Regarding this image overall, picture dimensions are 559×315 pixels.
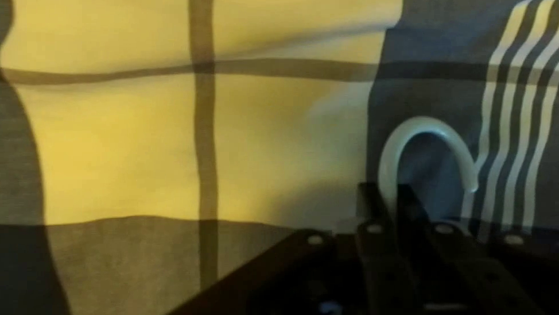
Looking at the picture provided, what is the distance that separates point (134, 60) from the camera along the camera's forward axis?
18.1 cm

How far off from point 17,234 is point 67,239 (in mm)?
23

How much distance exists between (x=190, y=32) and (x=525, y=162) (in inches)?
6.93

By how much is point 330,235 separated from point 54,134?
5.57 inches

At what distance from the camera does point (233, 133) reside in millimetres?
199

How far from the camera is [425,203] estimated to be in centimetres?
21.6

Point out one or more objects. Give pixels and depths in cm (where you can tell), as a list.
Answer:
- rumpled bedspread (119,148): 20.1 cm
- white hanger (388,165)

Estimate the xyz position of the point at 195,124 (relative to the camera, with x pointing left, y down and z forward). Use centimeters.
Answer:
(3.8, -1.5, 19.7)

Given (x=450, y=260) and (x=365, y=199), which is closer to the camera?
(x=450, y=260)

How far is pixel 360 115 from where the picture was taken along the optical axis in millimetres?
198

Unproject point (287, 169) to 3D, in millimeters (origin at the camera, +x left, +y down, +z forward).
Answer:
(-4, 6, 206)

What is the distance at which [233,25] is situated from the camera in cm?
17.1

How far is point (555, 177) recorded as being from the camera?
21.3 centimetres

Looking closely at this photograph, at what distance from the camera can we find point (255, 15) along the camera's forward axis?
0.170 meters

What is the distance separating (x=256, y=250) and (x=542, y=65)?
0.169 metres

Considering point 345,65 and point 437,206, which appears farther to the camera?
point 437,206

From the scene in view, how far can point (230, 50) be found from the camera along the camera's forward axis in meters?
0.174

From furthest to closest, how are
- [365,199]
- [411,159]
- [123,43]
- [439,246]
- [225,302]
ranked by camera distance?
[411,159] → [123,43] → [365,199] → [439,246] → [225,302]
